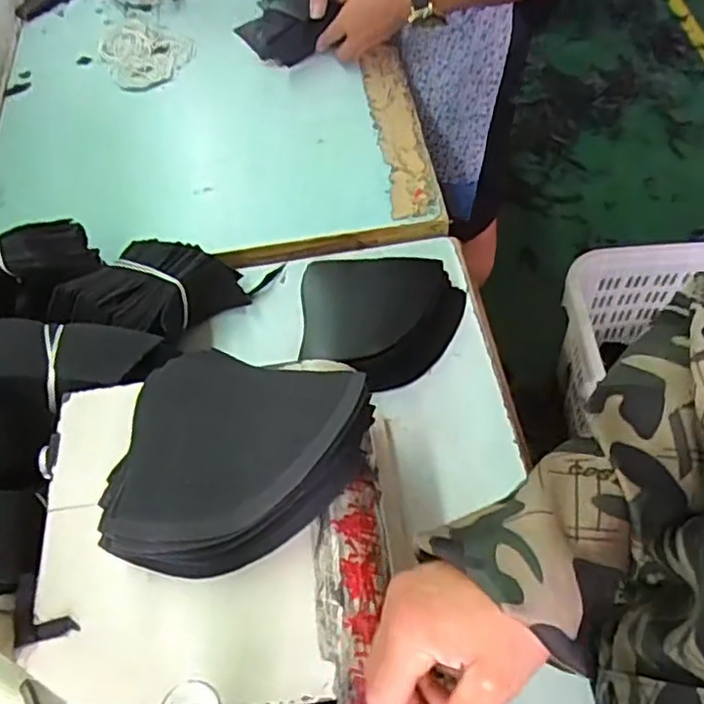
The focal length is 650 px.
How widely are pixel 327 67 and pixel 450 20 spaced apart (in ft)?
0.536

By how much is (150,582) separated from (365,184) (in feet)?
1.631

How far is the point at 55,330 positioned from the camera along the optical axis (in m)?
0.518

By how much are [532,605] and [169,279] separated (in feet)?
1.481

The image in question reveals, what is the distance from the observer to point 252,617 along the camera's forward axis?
0.384 meters

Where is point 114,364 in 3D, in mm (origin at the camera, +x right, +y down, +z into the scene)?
(-186, 10, 515)

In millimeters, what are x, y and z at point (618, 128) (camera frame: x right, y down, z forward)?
(766, -642, 1883)

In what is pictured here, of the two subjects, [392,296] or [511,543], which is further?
[392,296]

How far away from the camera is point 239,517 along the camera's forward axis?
0.375 metres

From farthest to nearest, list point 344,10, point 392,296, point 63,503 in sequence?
point 344,10 → point 392,296 → point 63,503

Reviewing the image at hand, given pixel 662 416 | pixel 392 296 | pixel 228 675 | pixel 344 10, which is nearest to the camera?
pixel 662 416

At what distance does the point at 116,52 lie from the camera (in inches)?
34.69

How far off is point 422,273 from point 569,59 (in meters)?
1.711

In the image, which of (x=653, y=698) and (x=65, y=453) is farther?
(x=65, y=453)

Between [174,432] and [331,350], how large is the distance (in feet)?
0.719

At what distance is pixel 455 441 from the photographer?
590 millimetres

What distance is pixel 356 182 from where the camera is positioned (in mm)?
748

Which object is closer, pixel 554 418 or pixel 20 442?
pixel 20 442

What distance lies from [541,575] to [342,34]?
72.7 cm

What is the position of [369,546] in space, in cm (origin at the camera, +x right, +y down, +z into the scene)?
(1.1, 12.1, 40.8)

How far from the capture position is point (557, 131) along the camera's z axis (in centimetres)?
184.9

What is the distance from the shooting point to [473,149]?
940mm

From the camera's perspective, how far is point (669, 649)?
31.2 cm
